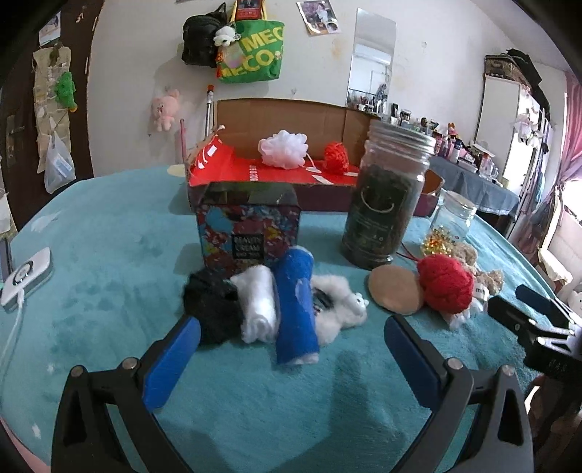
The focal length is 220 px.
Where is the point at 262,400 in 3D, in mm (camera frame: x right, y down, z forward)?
(-15, 79, 99)

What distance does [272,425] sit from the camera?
0.289 ft

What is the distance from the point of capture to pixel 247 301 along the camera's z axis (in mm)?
123

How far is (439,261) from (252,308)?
0.509 feet

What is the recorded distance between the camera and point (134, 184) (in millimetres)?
329

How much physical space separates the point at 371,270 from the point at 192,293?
0.469ft

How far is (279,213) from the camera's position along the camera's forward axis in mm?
140

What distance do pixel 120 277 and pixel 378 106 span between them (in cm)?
156.9

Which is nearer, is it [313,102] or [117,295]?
[117,295]

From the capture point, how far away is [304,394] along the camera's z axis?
0.341 feet

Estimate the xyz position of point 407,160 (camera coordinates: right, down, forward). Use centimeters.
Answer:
(8.5, -6.7, 13.7)

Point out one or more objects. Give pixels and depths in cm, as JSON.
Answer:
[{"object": "black fluffy ball", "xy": [211, 303], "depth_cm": 11.6}, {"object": "cardboard box", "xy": [291, 173], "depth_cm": 38.2}, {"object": "white pouf", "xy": [283, 149], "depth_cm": 37.1}, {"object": "red yarn ball", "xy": [445, 283], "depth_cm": 13.8}, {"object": "small white plush", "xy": [340, 307], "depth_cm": 14.2}, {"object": "blue rolled cloth", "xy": [297, 309], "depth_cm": 12.2}]

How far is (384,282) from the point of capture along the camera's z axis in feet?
0.570

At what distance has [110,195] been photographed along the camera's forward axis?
11.39 inches

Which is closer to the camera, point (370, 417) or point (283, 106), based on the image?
point (370, 417)

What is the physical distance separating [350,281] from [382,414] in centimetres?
11.1

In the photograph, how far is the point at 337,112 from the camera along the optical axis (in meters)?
0.419

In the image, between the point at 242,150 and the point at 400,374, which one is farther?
the point at 242,150
